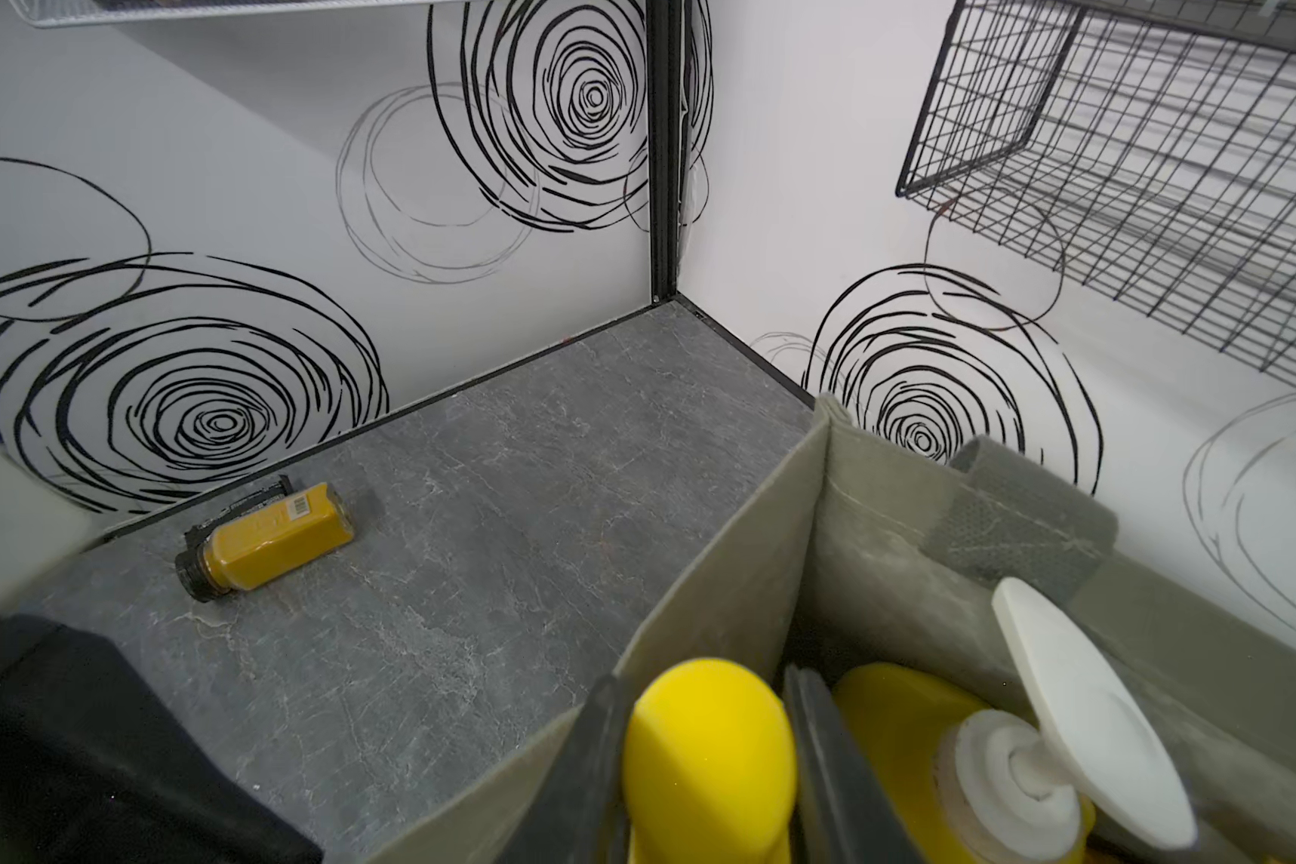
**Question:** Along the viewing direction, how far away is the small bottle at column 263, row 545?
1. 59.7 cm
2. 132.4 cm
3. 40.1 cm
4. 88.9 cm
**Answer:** 3

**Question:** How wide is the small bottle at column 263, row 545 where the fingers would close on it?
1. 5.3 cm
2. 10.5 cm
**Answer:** 1

